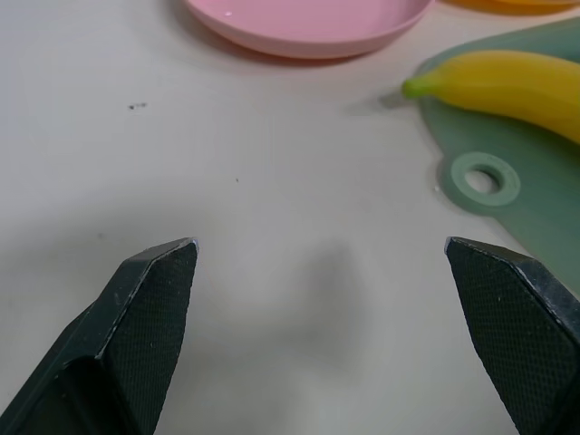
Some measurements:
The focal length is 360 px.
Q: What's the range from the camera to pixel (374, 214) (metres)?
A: Roughly 0.177 metres.
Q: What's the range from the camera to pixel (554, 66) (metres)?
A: Roughly 0.186 metres.
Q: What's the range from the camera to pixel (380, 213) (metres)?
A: Roughly 0.178 metres.
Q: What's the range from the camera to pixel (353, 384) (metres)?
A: Roughly 0.132 metres.
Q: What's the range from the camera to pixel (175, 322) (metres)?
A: Roughly 0.084 metres.
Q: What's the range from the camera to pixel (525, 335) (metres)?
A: Roughly 0.068 metres.
